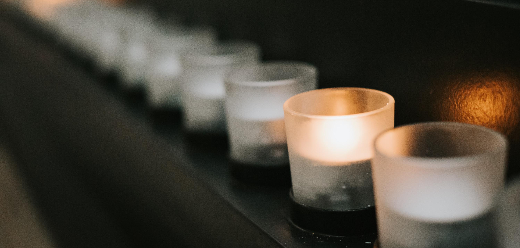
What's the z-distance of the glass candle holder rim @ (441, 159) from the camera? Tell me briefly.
It's roughly 309 mm from the lens.

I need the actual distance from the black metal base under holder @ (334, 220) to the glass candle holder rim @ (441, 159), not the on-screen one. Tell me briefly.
About 93 mm apart.

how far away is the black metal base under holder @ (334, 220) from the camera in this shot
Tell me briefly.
Estimated at 384 mm.

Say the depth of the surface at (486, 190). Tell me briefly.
That's 310 mm.

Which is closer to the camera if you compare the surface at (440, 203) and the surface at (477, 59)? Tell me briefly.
Looks like the surface at (440, 203).

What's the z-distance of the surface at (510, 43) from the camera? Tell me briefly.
It's 349 mm away.

